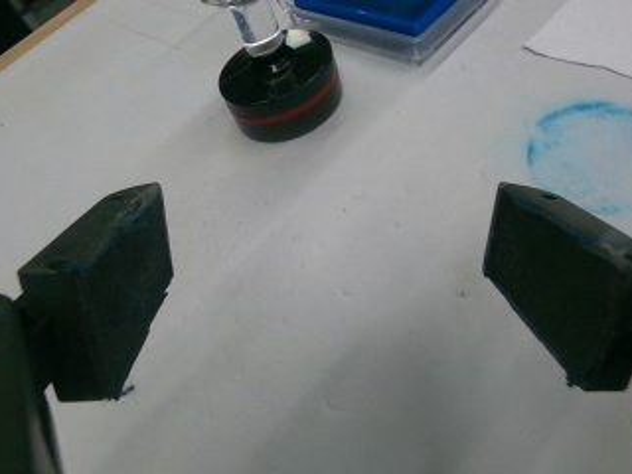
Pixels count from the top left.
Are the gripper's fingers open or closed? The gripper's fingers are open.
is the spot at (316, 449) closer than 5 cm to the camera no
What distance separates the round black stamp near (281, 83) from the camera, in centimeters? 17.7 cm
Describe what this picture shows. Two dark gripper fingers are held open over a white surface with a round black object with a clear handle, a blue item in a clear case, a piece of white paper and a blue ring-shaped mark.
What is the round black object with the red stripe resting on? The white surface
